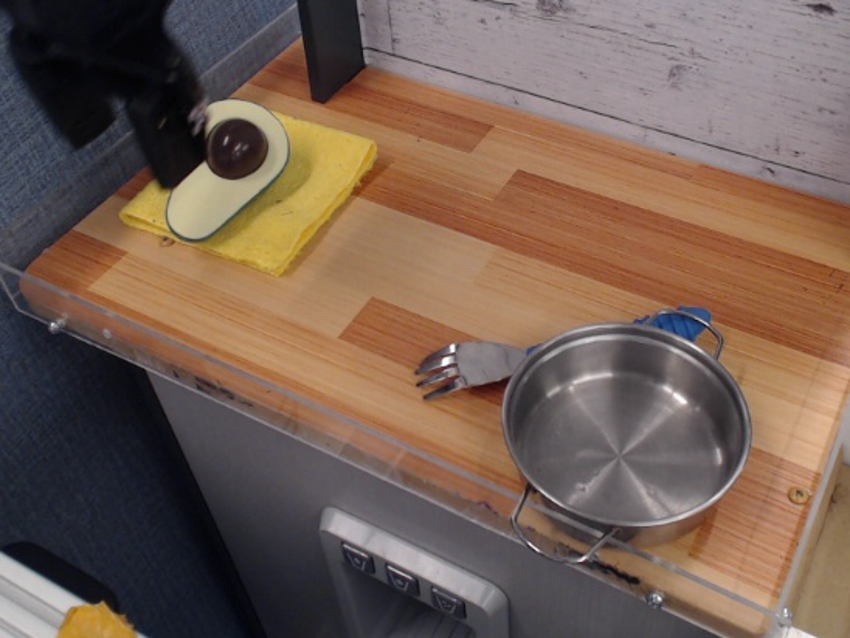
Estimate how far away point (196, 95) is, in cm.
37.6
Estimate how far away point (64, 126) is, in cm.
40.8
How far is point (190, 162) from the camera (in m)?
0.403
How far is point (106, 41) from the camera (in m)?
0.358
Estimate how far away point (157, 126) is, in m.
0.364
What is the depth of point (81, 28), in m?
0.346
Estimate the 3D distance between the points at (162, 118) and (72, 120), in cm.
7.3
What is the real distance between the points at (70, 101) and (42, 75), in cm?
2.0
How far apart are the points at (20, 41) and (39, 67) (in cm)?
1.3
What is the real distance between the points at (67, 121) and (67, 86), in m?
0.016
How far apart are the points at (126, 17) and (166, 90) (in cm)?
3.3
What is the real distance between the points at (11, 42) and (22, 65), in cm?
1.0
